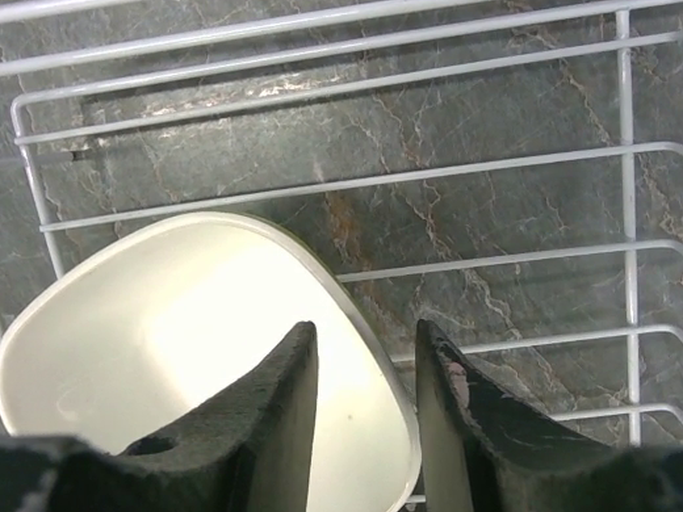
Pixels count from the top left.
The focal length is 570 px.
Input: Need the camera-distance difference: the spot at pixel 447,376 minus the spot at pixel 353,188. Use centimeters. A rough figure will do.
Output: -10 centimeters
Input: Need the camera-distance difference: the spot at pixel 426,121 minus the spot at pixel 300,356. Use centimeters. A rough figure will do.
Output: 8 centimeters
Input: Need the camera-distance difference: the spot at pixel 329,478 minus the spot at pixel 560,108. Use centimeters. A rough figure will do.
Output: -3 centimeters
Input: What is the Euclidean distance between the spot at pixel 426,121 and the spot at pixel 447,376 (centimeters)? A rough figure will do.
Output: 12 centimeters
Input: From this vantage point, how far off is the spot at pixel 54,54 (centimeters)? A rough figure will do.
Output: 21 centimeters
